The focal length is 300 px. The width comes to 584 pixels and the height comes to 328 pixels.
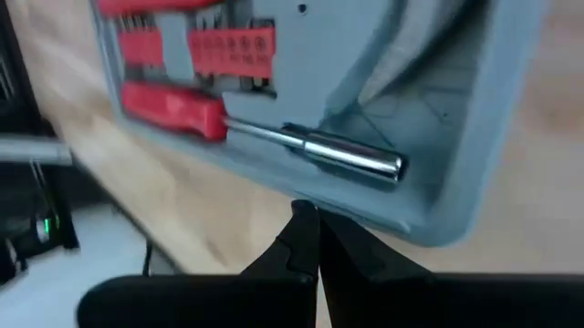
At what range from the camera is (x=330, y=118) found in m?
0.107

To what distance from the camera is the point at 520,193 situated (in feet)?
0.262

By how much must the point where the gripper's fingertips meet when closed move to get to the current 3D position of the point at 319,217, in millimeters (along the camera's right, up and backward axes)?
(-3, 3, 20)

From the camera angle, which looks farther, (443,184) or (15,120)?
(15,120)

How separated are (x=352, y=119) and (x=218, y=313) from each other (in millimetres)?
83

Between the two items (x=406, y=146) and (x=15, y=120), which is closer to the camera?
(x=406, y=146)

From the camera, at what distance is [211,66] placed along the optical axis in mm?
129

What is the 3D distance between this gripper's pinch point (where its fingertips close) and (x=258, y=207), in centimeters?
5.5

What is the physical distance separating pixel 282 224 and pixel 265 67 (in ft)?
0.248

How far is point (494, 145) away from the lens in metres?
0.078

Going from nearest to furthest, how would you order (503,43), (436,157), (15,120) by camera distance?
(503,43) < (436,157) < (15,120)

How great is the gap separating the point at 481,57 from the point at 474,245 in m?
0.056

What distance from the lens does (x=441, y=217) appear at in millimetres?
92

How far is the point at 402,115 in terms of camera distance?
0.305 ft

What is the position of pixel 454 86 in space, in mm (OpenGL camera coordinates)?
(45, 22, -81)

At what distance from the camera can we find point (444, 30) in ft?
0.256

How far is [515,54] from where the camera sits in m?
0.070

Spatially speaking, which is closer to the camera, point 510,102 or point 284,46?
point 510,102

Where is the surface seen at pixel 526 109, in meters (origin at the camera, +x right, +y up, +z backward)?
(0.058, 0.014, -0.073)

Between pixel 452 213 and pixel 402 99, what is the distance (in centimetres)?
3.8

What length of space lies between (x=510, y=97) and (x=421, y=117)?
0.075ft

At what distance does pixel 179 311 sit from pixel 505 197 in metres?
0.088

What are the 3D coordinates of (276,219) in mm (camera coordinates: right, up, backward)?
(-8, -27, -149)

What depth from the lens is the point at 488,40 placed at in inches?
2.80

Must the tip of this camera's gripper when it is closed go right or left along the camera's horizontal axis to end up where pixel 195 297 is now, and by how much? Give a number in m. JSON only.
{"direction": "left", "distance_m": 0.022}

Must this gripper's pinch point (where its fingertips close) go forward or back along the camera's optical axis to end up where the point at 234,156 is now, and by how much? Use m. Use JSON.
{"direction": "forward", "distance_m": 0.031}

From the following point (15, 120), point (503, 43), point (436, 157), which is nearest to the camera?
point (503, 43)
